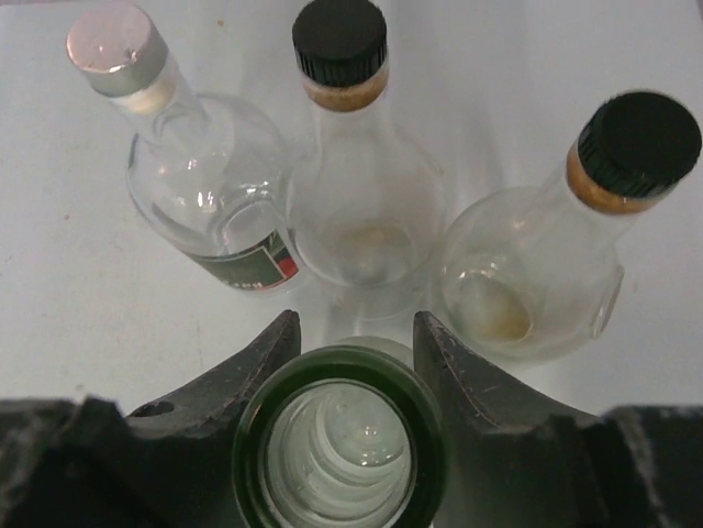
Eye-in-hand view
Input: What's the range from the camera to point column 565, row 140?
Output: Close to 40.1 cm.
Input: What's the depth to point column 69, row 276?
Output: It's 40.1 cm away.
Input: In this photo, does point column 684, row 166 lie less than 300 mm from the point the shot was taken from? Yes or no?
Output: yes
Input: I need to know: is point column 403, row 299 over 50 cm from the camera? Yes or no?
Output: no
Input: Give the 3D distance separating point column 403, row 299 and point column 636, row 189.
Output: Estimated: 21.3 cm.
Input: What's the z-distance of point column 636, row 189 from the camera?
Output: Estimated at 12.2 cm.
